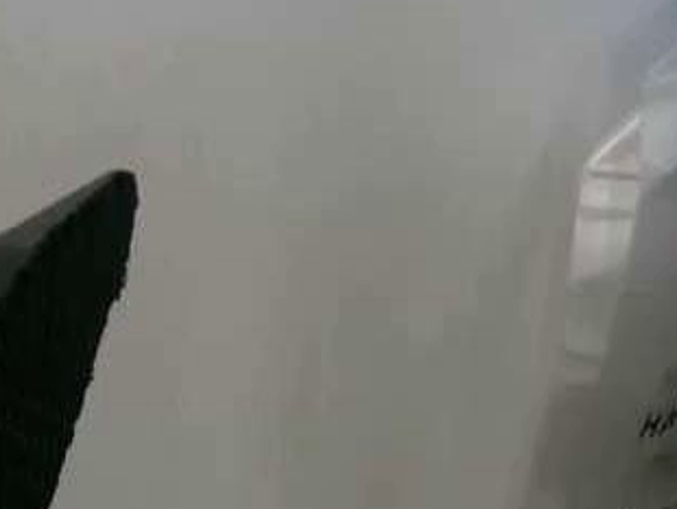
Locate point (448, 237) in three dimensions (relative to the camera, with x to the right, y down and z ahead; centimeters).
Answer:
(7.8, -1.0, 49.6)

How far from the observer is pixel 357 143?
48.5cm

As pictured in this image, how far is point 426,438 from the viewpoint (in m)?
0.535

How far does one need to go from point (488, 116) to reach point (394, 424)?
18.5 centimetres

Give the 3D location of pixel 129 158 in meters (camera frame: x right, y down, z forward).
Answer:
(-0.146, -0.052, 0.503)

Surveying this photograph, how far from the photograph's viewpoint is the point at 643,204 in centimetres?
43.0

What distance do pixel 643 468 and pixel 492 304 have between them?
5.04 inches

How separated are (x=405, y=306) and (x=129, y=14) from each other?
243mm

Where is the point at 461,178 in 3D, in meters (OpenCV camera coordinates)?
(0.086, -0.040, 0.485)

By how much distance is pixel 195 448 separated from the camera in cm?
55.5

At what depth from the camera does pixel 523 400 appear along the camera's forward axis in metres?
0.520

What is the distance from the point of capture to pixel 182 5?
1.553 ft

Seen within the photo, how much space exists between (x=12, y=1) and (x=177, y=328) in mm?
206

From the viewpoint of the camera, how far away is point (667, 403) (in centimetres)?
47.3

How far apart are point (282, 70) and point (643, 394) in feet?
0.941

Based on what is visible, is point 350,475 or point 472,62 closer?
point 472,62

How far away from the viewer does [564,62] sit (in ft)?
1.506

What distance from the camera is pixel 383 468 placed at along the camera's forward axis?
545 mm

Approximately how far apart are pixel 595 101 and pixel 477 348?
0.502 feet
